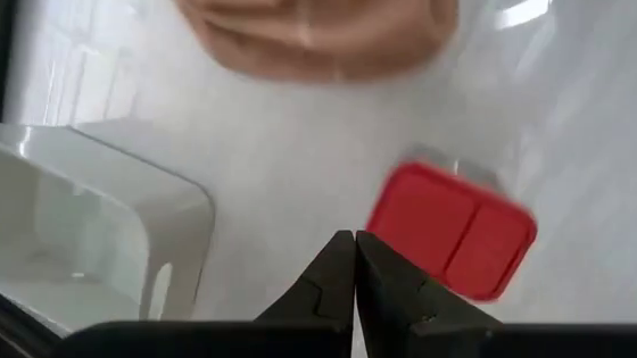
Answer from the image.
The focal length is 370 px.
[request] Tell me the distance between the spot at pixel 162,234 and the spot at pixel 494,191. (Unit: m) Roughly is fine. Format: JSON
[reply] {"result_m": 0.21}
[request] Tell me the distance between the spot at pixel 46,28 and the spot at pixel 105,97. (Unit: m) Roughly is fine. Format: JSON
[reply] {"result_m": 0.08}
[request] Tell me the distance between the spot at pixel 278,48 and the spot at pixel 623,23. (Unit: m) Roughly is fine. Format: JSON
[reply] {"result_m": 0.19}
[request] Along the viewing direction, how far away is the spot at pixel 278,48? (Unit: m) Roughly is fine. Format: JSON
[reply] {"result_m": 0.23}
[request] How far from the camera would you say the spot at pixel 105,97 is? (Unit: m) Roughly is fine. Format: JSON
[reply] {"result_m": 0.31}
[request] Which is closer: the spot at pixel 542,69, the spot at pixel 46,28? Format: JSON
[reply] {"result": "spot at pixel 542,69"}
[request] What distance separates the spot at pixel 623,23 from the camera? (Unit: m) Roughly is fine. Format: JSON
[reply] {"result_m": 0.20}
